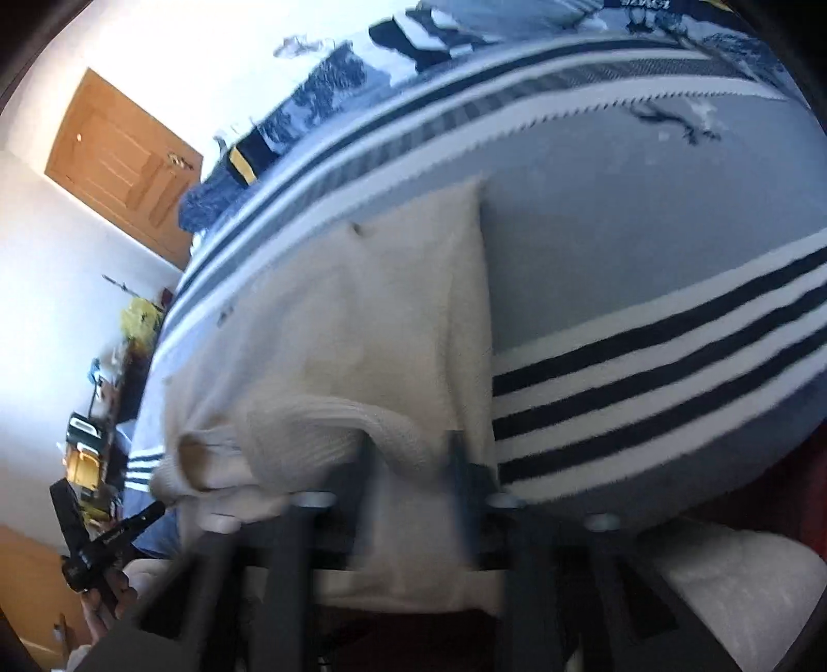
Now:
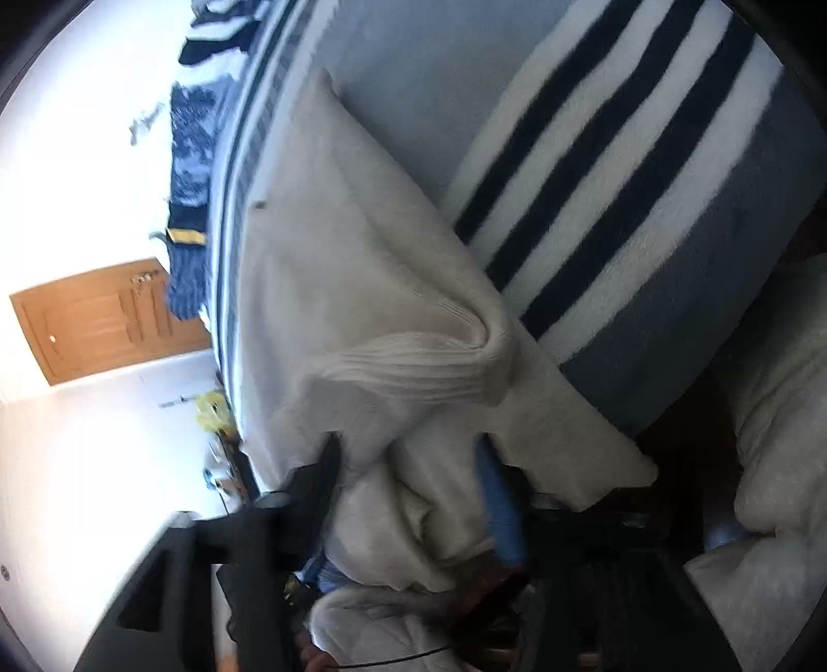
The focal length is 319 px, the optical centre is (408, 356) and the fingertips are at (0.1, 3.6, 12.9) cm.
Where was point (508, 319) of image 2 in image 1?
[485, 459]
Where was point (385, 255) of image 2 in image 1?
[441, 370]
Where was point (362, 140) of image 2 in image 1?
[477, 263]
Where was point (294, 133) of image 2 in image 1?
[430, 205]
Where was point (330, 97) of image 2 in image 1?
[476, 205]
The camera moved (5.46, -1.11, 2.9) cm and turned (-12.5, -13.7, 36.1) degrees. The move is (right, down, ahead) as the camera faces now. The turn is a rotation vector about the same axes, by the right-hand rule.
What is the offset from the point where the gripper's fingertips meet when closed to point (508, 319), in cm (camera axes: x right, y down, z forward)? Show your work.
Match in image 1: (485, 459)
Lens distortion: too large to triangulate
Depth by eye ~ 11.1 cm
Right of the camera = (x - centre x) * depth / focal length = (508 - 408) * 11.1 / 319 = 3.5 cm
Down from the camera = (y - centre y) * depth / focal length = (319 - 356) * 11.1 / 319 = -1.3 cm
Offset = (right, down, depth) - fingertips = (3.5, -1.3, 11.1) - (0.1, 3.6, 12.9) = (3.4, -4.9, -1.8) cm
If I closed now, would that point be between the fingertips? no
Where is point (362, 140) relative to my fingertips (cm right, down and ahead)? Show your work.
Match in image 1: (477, 263)
Lens distortion: too large to triangulate
Depth by eye ~ 14.6 cm
Right of the camera ~ -2.6 cm
Down from the camera ~ -12.0 cm
Offset = (right, down, depth) - fingertips = (-2.6, -12.0, 14.6) - (0.1, 3.6, 12.9) = (-2.7, -15.6, 1.7) cm
If I closed now, would that point be between the fingertips? no
